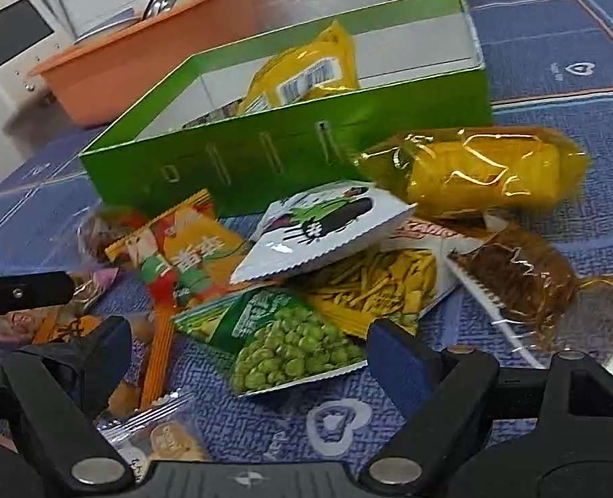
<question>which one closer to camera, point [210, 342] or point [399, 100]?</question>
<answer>Point [210, 342]</answer>
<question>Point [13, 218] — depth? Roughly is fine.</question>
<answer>487 millimeters</answer>
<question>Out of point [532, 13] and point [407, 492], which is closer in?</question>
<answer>Point [407, 492]</answer>
